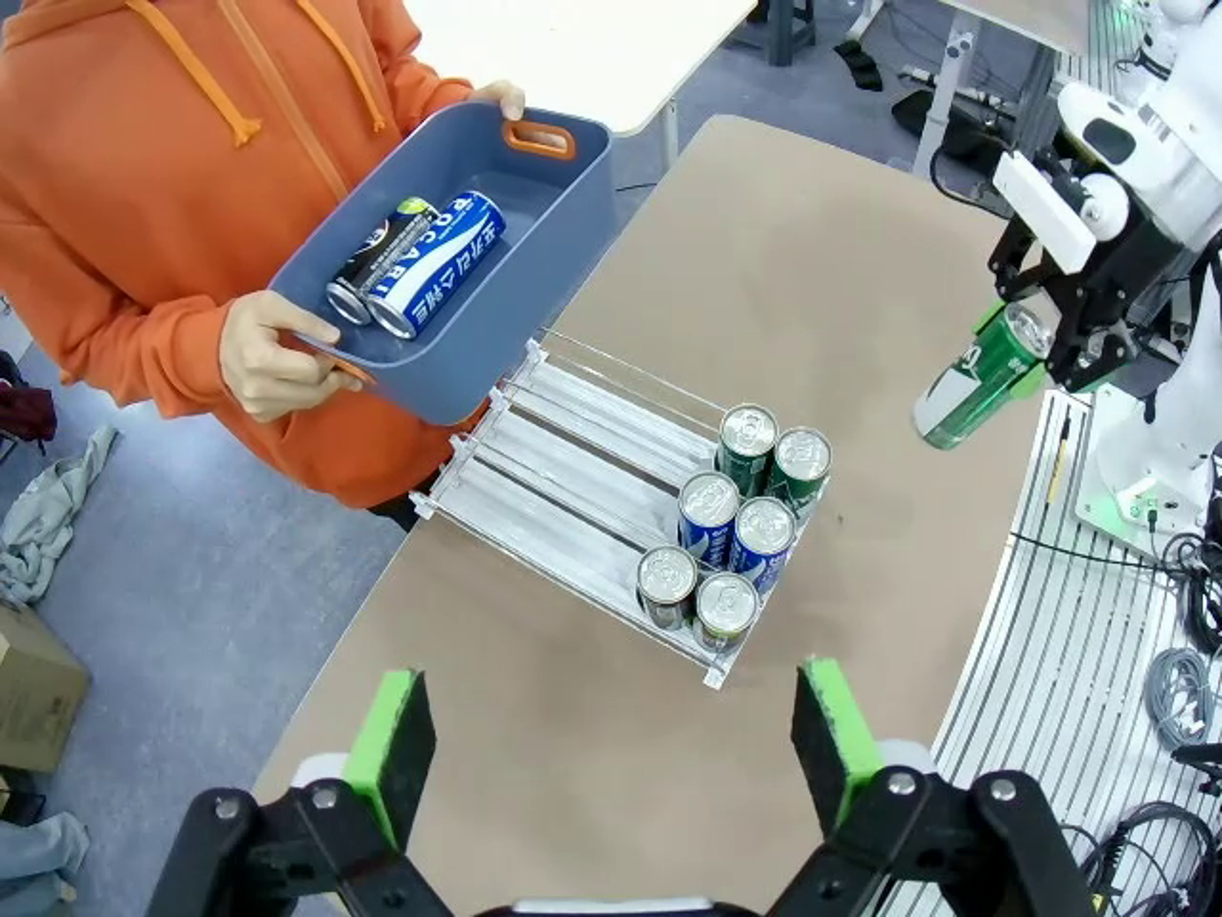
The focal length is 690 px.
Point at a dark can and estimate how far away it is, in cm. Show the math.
Location: (669, 577)
Opposite edges: (636, 588), (694, 588)
Size in pixels = 694 - 636 = 58 px
Real size: about 4.8 cm
Depth = focal length * real size / size in pixels = 690 * 4.8 / 58 = 57.1 cm
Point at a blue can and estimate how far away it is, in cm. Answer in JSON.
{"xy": [409, 295], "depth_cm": 52.8}
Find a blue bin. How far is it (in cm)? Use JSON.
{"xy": [417, 367], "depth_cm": 47.7}
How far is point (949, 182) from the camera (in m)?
2.103
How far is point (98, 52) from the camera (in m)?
0.359
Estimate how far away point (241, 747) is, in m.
1.492
